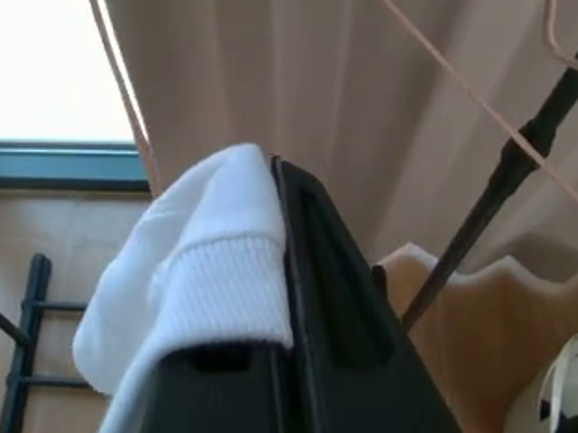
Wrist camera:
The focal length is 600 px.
> Pixel (x=87, y=428) and pixel (x=97, y=148): which one is nearer to the camera? Tell me briefly.
In the depth comparison of pixel (x=87, y=428) and pixel (x=97, y=148), the closer one is pixel (x=87, y=428).
> How far from pixel (x=67, y=311) is pixel (x=95, y=234)? Tell me briefly.
distance from pixel (x=95, y=234) to pixel (x=67, y=311) is roughly 0.6 feet
> If I'm looking through this camera, how far away is pixel (x=527, y=334)? Tell me briefly.
Looking through the camera, pixel (x=527, y=334) is about 4.4 feet away.
> Depth of pixel (x=95, y=234) from the viewer? Tell me briefly.
Pixel (x=95, y=234) has a depth from the camera of 4.6 feet.
> Compute the depth of pixel (x=501, y=306) in camera coordinates. Tell me briefly.
The range from the camera to pixel (x=501, y=306) is 4.4 feet.
> I'd like the distance from the camera to pixel (x=67, y=311). Tell me briefly.
The z-distance from the camera to pixel (x=67, y=311) is 4.3 feet.
